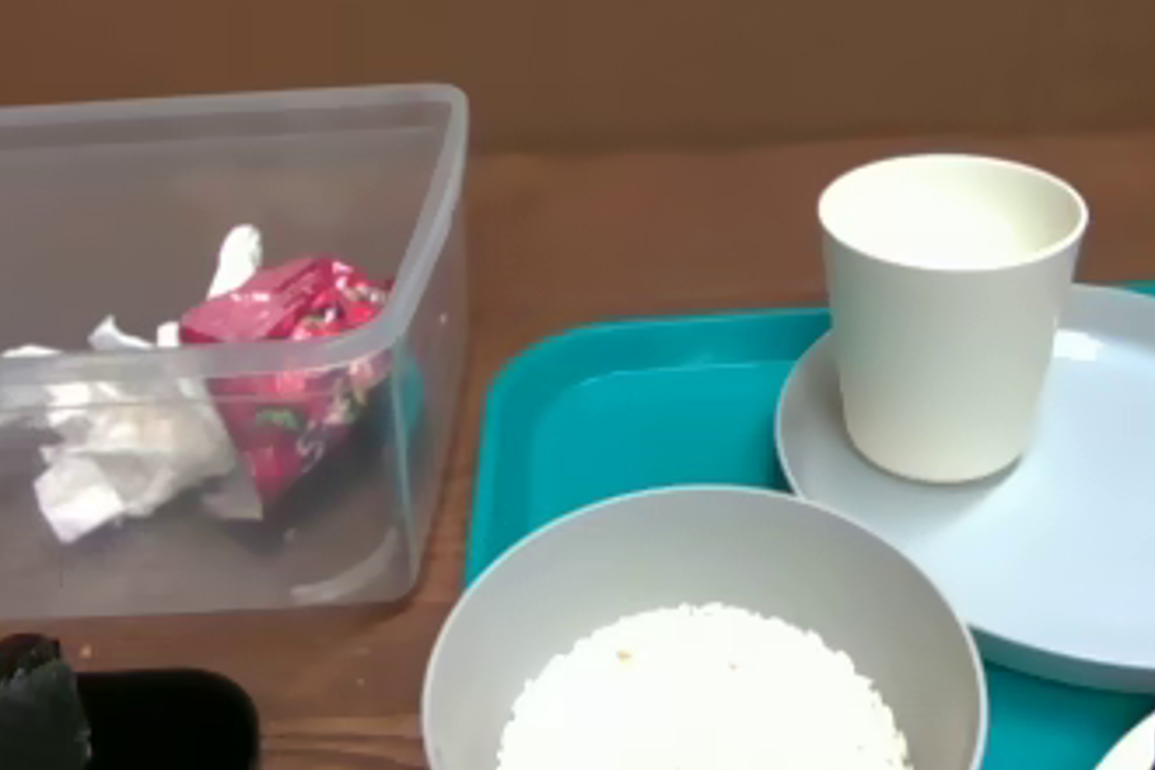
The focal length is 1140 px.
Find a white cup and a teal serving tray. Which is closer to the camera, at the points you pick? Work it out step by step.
White cup: pixel (950, 225), depth ≈ 36.1 cm
Teal serving tray: pixel (631, 411), depth ≈ 40.6 cm
Comparison: 36.1 < 40.6
Closer: white cup
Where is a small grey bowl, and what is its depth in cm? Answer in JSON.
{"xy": [684, 544], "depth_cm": 30.0}
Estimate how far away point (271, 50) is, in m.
0.61
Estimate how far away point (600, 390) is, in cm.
41.8
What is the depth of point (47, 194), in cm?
44.0
